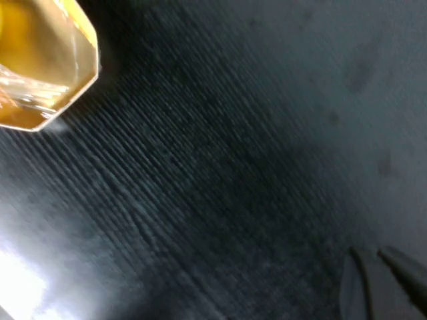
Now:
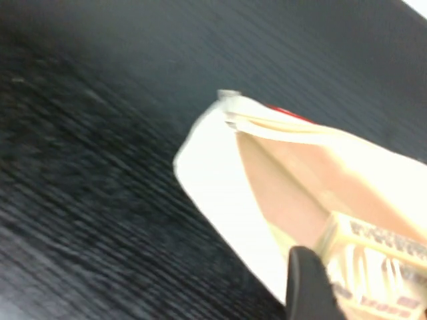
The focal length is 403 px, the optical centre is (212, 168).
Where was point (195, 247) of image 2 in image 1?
out of view
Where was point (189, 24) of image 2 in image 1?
out of view
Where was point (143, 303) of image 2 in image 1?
out of view
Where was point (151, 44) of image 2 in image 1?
out of view
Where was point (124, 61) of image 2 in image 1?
out of view
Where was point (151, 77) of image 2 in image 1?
out of view
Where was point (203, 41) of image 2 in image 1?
out of view
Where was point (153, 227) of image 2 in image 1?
out of view
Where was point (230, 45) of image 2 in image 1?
out of view
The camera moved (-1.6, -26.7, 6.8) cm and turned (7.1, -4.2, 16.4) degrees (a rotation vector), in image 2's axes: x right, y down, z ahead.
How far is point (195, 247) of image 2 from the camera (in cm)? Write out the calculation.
In image 1: out of view, so can't triangulate
Depth by eye: about 28.0 cm
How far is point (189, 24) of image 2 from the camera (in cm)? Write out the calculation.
In image 1: out of view, so can't triangulate
Depth by eye: about 28.7 cm
